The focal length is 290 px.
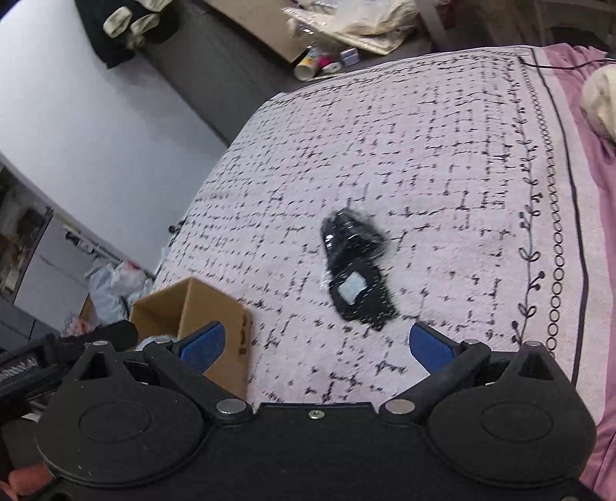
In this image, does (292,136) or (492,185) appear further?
(292,136)

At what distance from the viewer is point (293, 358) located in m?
0.269

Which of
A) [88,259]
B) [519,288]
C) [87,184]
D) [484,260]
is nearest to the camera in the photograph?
[519,288]

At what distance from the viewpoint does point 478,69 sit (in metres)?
0.331

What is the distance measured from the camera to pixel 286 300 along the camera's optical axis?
320 millimetres

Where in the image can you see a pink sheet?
(593, 153)

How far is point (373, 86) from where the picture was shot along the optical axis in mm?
462

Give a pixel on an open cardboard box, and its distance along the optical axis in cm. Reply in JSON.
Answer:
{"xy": [216, 308], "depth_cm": 28.3}

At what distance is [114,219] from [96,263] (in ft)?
1.236

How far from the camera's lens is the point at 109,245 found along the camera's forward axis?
3.823ft

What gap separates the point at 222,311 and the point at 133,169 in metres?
1.347

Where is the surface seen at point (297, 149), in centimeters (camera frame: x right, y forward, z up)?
(-3.3, 47.4, 18.2)

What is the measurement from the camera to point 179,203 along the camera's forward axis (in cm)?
146.7

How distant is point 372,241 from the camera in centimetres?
26.5

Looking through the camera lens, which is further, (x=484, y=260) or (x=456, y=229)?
(x=456, y=229)

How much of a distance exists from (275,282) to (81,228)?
1.340 metres

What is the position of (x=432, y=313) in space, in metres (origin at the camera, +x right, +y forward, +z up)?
(0.094, 0.215, -0.047)

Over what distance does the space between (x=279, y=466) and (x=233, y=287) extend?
13.99 inches

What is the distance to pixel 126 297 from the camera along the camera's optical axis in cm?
128.7
